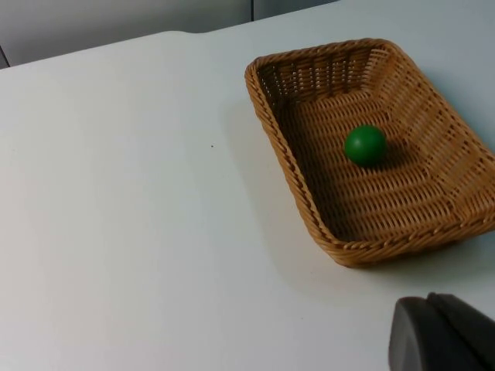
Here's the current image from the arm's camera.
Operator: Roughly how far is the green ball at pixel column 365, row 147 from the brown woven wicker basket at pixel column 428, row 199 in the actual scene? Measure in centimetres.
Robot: 8.4 cm
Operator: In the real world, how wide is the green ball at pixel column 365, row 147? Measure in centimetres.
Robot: 4.2 cm
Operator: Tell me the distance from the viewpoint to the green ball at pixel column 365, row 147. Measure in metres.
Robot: 0.502 m
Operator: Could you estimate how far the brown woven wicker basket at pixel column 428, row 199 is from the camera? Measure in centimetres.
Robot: 49.5 cm
